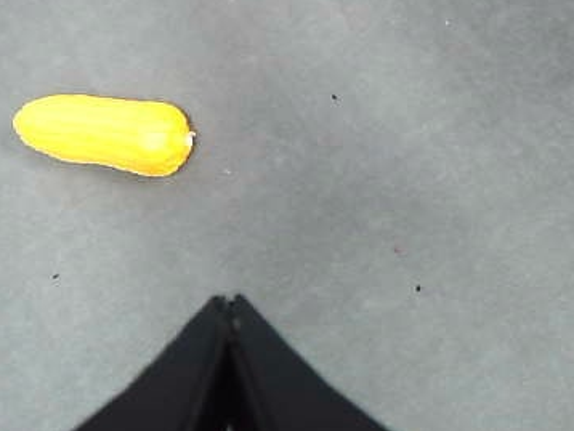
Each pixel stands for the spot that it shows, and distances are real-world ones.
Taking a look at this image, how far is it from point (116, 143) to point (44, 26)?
0.155 metres

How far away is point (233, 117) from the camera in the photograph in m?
0.483

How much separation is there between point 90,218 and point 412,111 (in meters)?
0.222

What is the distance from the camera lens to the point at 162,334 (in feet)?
1.463

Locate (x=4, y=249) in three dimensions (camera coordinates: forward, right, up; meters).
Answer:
(0.487, -0.193, -0.023)

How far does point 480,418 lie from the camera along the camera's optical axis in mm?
397

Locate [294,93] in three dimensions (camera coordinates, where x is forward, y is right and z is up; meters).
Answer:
(0.480, 0.005, 0.081)

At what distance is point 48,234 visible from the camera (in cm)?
48.3

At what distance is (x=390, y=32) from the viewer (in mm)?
480

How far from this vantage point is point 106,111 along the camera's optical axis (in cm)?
45.9

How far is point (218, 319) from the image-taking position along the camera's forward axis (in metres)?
0.118

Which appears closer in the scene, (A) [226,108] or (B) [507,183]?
(B) [507,183]

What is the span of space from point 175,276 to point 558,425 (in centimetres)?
22.7

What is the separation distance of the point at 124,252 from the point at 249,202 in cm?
8.8

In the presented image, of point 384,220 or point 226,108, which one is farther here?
point 226,108

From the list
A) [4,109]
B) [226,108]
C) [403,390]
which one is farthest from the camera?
[4,109]

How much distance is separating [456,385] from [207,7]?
11.94 inches

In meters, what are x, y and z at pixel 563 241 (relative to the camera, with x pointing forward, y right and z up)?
(0.417, 0.151, -0.013)

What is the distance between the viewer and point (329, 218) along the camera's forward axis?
1.470 feet

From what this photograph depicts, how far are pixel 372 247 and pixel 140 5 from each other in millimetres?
255

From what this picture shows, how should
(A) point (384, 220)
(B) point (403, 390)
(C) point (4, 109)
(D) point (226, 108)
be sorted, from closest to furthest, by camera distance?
(B) point (403, 390) → (A) point (384, 220) → (D) point (226, 108) → (C) point (4, 109)

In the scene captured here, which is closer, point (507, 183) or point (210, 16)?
point (507, 183)

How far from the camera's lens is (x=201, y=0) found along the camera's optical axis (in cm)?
51.9
